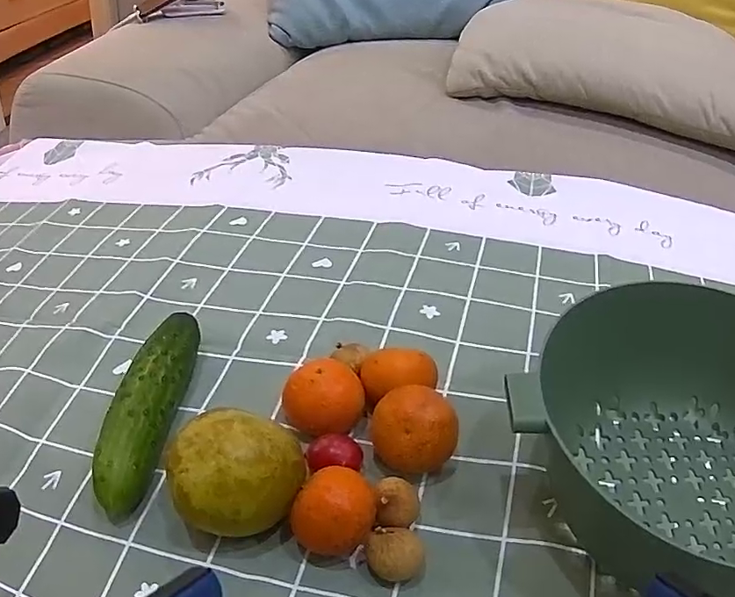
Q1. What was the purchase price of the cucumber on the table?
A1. The price of the cucumber cannot be determined from the photo.

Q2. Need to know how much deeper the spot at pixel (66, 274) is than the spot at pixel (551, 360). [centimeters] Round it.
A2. Along the optical axis, the spot at pixel (66, 274) is offset behind the spot at pixel (551, 360) by 21 cm.

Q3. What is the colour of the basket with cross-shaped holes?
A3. Dark green

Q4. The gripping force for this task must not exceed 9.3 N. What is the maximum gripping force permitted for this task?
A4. The maximum permitted gripping force is 9.3 N.

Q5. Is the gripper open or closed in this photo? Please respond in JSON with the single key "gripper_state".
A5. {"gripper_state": "open"}

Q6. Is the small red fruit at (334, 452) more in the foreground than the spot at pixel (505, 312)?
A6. yes

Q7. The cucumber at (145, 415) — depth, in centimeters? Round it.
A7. In this image, the depth of the cucumber at (145, 415) is roughly 35 cm.

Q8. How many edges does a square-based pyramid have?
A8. Eight edges

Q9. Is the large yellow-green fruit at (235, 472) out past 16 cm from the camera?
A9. yes

